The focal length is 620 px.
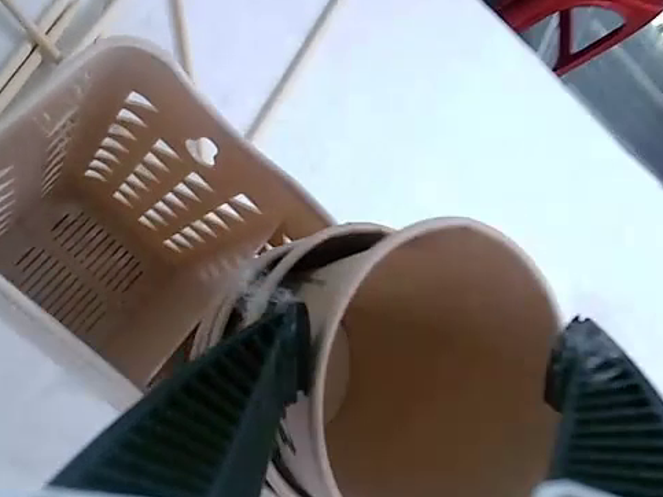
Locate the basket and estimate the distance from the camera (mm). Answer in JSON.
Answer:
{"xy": [95, 190], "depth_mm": 285}

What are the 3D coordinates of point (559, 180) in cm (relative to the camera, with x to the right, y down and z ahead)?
(17.6, -5.3, 47.5)

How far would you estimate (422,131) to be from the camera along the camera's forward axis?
1.370 feet

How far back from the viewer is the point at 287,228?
0.731 ft

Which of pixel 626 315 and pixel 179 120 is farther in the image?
pixel 626 315

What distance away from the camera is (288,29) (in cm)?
37.7

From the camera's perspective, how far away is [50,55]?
1.009 feet

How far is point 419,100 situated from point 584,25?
4.697 feet

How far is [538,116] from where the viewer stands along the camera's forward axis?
474 millimetres

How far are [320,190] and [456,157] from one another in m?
0.113

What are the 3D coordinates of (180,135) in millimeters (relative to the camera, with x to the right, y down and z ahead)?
(-50, -38, 205)

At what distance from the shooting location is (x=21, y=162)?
19.2cm

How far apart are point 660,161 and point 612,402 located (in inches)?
78.51

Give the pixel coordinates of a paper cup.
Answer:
(444, 418)

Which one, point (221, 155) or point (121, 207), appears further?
point (121, 207)

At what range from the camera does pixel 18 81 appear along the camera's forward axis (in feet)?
0.982

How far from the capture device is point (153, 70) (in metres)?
0.181

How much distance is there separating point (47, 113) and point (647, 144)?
1.948 metres

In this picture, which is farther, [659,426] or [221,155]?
[221,155]
